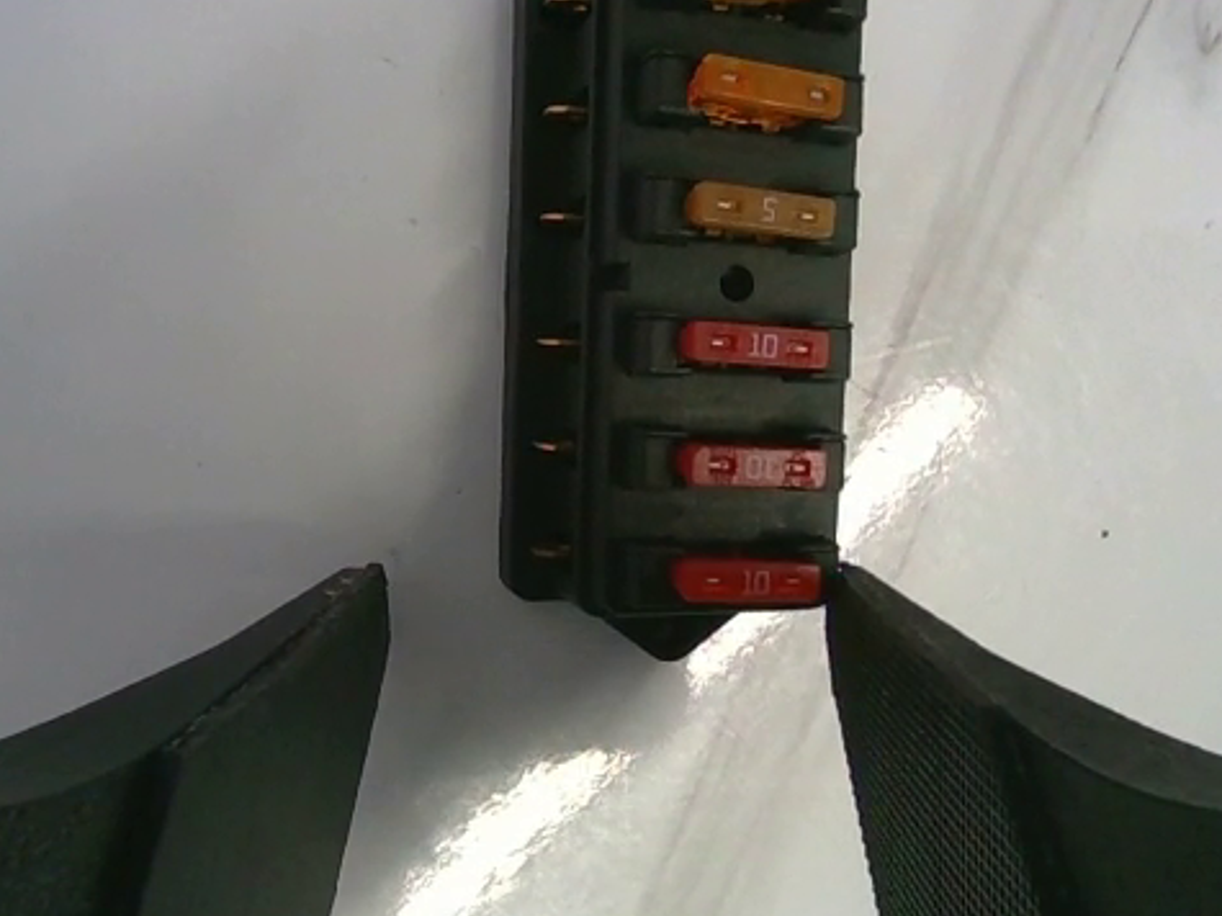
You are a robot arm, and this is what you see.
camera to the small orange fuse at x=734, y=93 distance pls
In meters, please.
0.130

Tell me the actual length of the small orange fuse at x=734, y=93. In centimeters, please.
2.1

